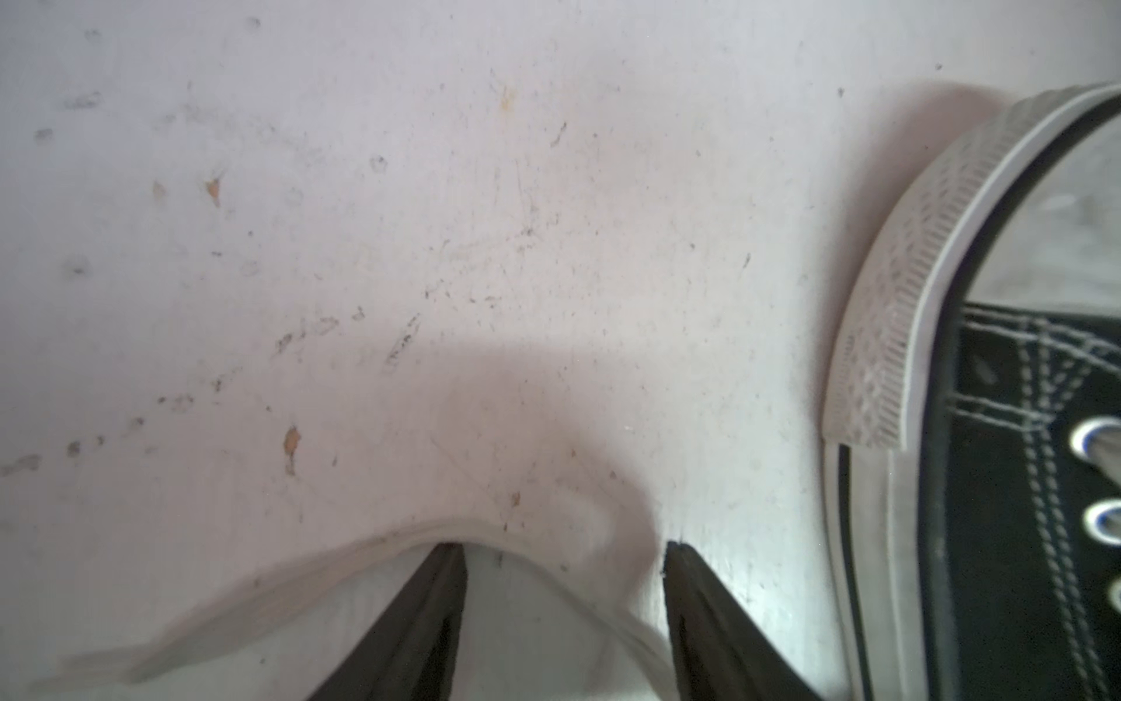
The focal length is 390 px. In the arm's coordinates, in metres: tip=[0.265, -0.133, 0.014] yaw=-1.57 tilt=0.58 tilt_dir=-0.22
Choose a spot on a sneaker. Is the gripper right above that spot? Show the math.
Sneaker: at (971, 429)
Spot straight below the gripper: (559, 555)
Offset right in the image ≈ 0.086 m
Offset up in the image ≈ 0.031 m
Image right, in the arm's axes = (cos(yaw), sin(yaw)) = (cos(-1.57), sin(-1.57)) = (0.001, -1.000)
Image up, in the arm's axes = (-sin(yaw), cos(yaw)) = (1.000, 0.001)
Move = offset right * image right + offset up * image up = 0.086 * (0.001, -1.000) + 0.031 * (1.000, 0.001) = (0.031, -0.086) m
Goal = tip + move = (0.265, -0.133) + (0.031, -0.086) = (0.296, -0.219) m
Distance to move = sqrt(0.031^2 + (-0.086)^2) = 0.091 m
Lined up (within 0.02 m)? 0.091 >= 0.02, so no
